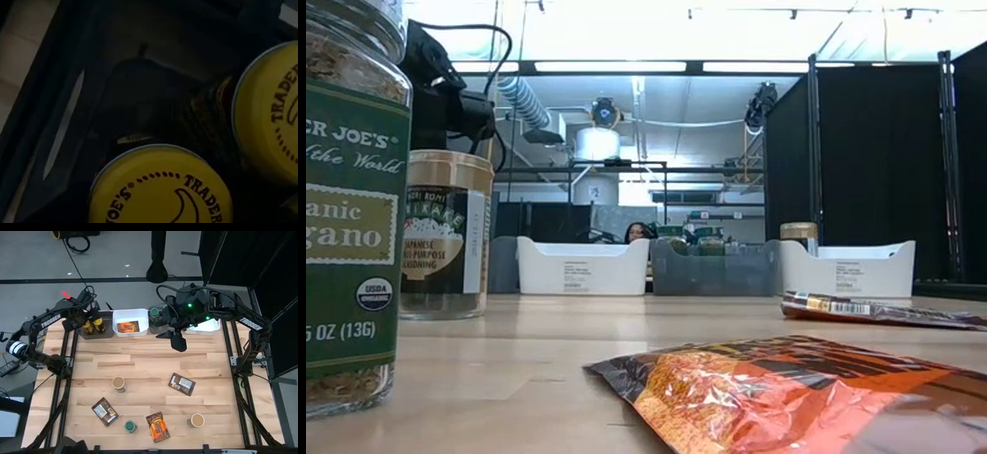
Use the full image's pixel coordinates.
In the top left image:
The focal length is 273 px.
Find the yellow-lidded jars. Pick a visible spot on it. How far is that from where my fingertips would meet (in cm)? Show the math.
Where the fingertips would meet: at (152, 193), depth ≈ 11.0 cm
Yellow-lidded jars: at (161, 218), depth ≈ 8.6 cm
Forward = object depth - fingertip depth = 8.6 - 11.0 = -2.4 cm
Right of the fingertips ≈ 0.1 cm
Down from the fingertips ≈ 0.4 cm
Total distance = √(forward² + right² + down²) = √((-2.4)² + 0.1² + 0.4²) = 2.4 cm
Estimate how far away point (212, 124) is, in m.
0.112
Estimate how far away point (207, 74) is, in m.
0.191
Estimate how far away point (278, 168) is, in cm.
8.4
